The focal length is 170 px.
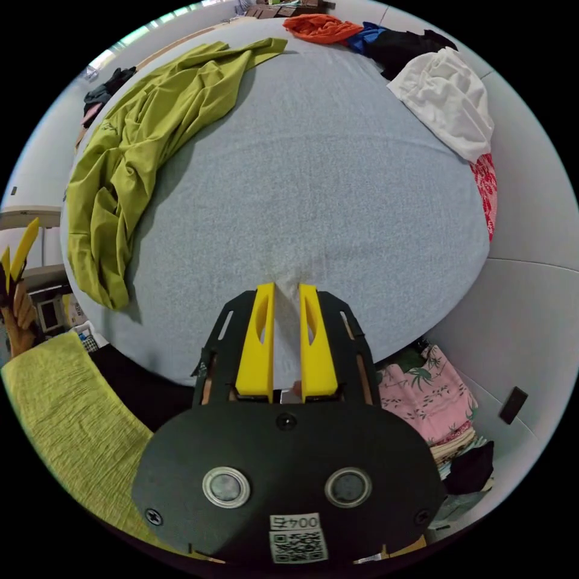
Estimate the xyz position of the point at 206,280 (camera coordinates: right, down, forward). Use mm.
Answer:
(-133, -23, 246)

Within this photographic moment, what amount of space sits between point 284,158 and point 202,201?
5.72 inches

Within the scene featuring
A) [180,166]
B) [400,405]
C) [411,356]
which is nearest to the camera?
[180,166]

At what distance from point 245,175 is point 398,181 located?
0.25 metres

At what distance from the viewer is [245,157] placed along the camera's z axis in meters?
0.21

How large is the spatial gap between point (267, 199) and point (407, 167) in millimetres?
261

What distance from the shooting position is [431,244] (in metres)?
0.23

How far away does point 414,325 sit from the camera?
0.25 meters

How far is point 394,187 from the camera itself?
214 mm

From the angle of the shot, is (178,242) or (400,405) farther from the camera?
(400,405)

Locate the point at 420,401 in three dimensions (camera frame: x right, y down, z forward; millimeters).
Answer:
(643, 527, 581)

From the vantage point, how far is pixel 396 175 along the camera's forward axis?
210 millimetres

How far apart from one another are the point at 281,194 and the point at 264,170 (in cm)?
5.0

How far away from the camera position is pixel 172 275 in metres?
0.25

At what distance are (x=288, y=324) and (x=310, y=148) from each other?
0.931 feet

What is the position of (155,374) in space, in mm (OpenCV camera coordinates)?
(-315, 185, 291)

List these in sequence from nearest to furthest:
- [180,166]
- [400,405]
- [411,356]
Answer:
[180,166] < [400,405] < [411,356]

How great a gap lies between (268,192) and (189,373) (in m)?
0.36

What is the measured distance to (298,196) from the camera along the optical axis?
0.725 feet

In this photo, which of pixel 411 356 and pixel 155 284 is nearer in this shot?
pixel 155 284

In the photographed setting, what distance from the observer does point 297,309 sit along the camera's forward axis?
25.0 centimetres

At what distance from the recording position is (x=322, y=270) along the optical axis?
0.24 m
